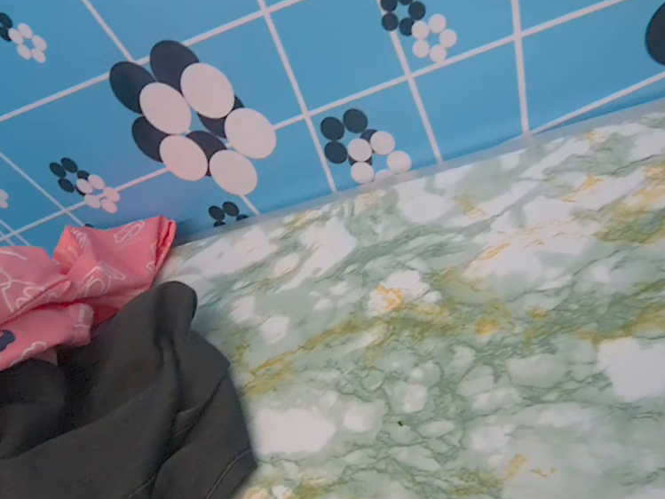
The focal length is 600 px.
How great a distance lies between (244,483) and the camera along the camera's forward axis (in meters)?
0.419

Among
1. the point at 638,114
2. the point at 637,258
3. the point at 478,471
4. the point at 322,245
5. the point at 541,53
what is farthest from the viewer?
the point at 322,245

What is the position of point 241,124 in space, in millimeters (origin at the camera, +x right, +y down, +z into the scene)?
(-92, -117, 630)

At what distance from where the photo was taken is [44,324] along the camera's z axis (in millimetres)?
508

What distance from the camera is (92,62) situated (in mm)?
619

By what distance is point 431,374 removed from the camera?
1.332ft

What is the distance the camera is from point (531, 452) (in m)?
0.335

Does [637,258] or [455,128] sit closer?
[637,258]

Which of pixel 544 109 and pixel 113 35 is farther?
pixel 113 35

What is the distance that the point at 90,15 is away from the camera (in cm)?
58.4

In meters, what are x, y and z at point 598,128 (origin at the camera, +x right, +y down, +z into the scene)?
(0.213, -0.088, 0.493)

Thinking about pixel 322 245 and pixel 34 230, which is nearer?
pixel 322 245

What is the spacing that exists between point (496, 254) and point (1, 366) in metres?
0.388

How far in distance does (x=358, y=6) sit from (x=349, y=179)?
0.169 m

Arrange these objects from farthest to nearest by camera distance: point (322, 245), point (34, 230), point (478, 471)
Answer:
point (34, 230) → point (322, 245) → point (478, 471)

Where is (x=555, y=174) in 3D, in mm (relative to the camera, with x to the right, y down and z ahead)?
(176, -52, 481)

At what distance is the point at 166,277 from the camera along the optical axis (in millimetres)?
664

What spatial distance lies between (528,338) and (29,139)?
60.2cm

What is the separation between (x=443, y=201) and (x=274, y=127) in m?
0.199

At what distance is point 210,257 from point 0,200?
341mm

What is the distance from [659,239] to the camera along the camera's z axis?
0.394 m

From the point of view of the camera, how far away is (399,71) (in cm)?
55.5
